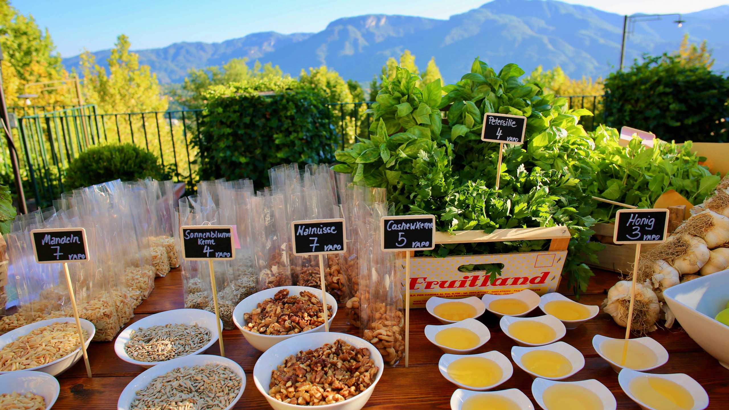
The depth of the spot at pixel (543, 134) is 1021 mm.
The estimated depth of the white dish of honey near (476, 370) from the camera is 712 mm.
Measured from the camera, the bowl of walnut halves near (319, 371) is 671 mm away.
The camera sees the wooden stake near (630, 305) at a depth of 744 mm.
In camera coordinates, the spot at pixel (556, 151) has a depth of 1024 mm.
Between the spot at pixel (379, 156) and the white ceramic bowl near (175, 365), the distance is 531 mm.
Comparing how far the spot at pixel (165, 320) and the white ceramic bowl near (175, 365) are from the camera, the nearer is the white ceramic bowl near (175, 365).
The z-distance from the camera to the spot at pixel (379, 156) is 1003 mm.
